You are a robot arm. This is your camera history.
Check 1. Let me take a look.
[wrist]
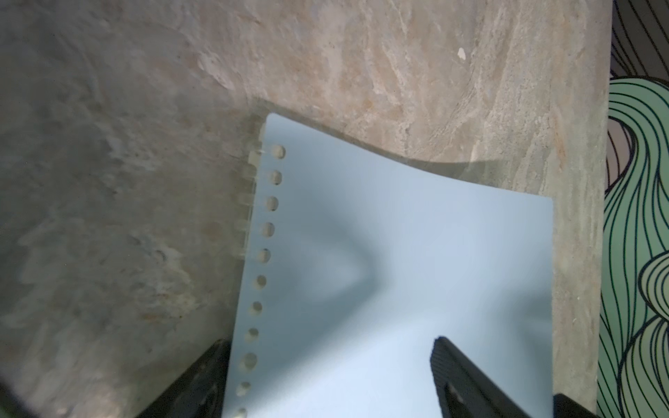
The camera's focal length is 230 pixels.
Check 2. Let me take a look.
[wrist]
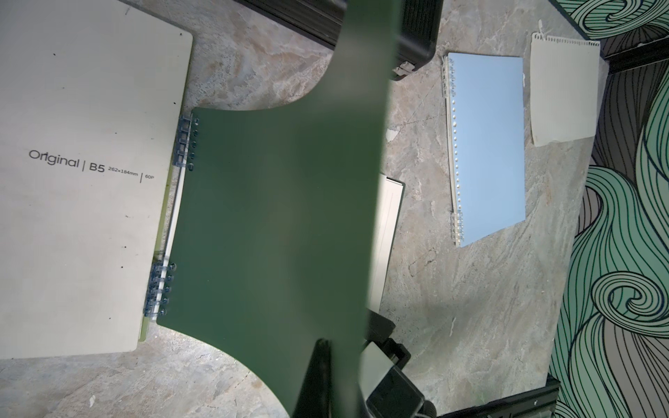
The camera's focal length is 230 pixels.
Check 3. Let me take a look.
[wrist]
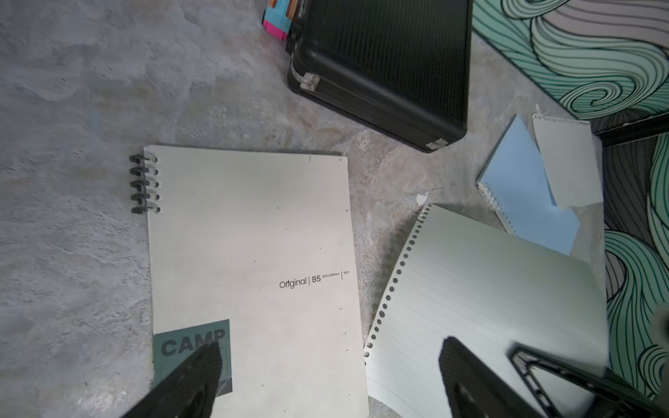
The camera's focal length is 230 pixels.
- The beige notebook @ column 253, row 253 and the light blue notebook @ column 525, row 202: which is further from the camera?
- The light blue notebook.
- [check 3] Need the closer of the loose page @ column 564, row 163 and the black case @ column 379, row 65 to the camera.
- The black case.
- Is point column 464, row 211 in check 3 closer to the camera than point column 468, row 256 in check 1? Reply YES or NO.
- NO.
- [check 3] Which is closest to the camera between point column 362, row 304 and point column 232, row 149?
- Point column 232, row 149.
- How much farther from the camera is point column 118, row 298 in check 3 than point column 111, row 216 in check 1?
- 10.5 centimetres.
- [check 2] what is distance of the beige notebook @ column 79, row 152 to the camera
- 18.4 centimetres.
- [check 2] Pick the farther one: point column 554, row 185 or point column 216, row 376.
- Point column 554, row 185.
